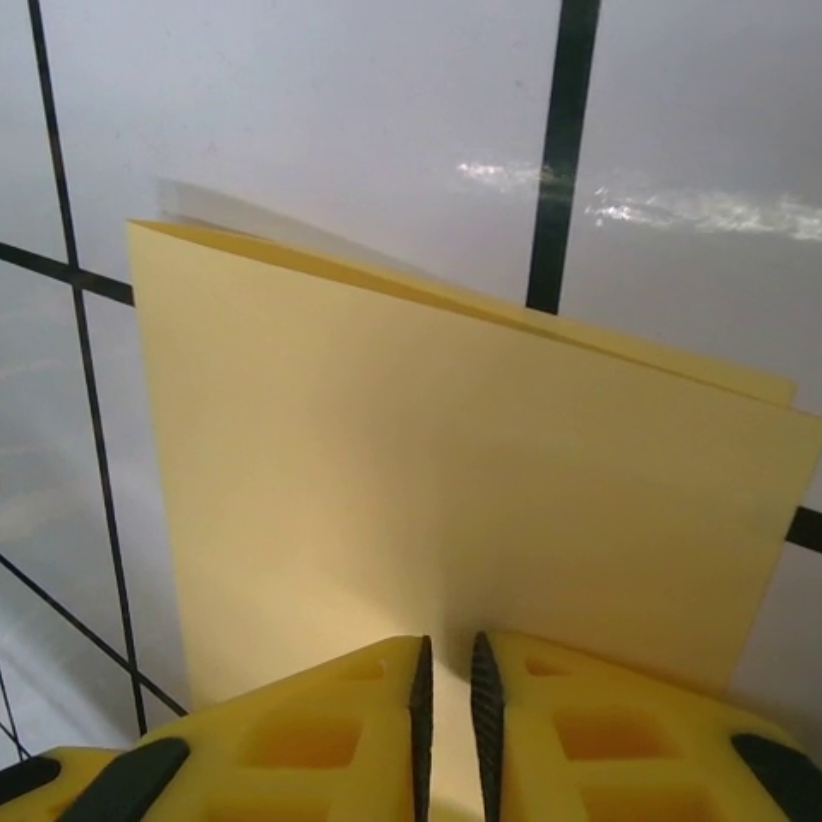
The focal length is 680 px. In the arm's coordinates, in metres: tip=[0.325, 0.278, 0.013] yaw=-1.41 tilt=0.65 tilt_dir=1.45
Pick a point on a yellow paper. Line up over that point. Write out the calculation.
Yellow paper: pixel (387, 466)
Spot straight below the gripper: (465, 661)
Gap right in the picture ≈ -0.012 m
Gap up in the picture ≈ 0.027 m
Picture right, in the arm's axes = (cos(yaw), sin(yaw)) = (cos(-1.41), sin(-1.41)) = (0.160, -0.987)
Picture up, in the arm's axes = (-sin(yaw), cos(yaw)) = (0.987, 0.160)
Move = gap right * picture right + gap up * picture up = -0.012 * (0.160, -0.987) + 0.027 * (0.987, 0.160) = (0.025, 0.016) m
Target = tip + move = (0.325, 0.278) + (0.025, 0.016) = (0.350, 0.294) m
Distance to move = sqrt(0.025^2 + 0.016^2) = 0.030 m
Lined up before the move (within 0.02 m)? 0.030 >= 0.02, so no
